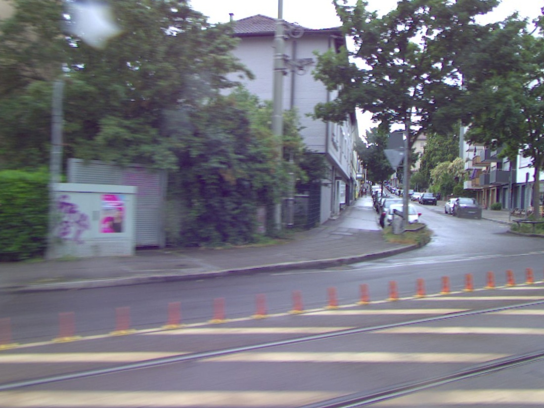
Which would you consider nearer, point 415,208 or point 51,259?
point 51,259

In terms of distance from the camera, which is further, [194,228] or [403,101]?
[403,101]

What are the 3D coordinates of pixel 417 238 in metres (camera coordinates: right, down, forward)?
(5.09, 1.17, 17.54)

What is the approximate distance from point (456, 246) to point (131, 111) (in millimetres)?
11157

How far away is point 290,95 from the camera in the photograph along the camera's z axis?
25.7m

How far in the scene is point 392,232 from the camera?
57.9 ft

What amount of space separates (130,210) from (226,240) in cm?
325

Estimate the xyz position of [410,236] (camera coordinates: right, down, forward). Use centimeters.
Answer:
(481, 109, 1741)

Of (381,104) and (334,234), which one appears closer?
(334,234)

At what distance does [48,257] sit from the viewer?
32.5 feet

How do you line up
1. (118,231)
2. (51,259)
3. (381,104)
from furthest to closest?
(381,104) → (118,231) → (51,259)

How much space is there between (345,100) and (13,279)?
15340mm

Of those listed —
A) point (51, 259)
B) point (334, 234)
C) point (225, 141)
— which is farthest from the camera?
point (334, 234)

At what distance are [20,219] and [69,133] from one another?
3.21m

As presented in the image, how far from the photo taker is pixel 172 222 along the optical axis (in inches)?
493

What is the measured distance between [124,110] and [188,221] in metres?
3.48

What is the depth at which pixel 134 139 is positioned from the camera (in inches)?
507

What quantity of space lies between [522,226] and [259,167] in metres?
16.7

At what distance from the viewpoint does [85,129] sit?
1397cm

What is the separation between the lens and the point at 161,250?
11782mm

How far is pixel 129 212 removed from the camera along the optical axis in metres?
11.1

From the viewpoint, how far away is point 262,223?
16.1 metres

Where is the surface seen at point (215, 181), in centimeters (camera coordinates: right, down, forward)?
(-157, -60, 1324)
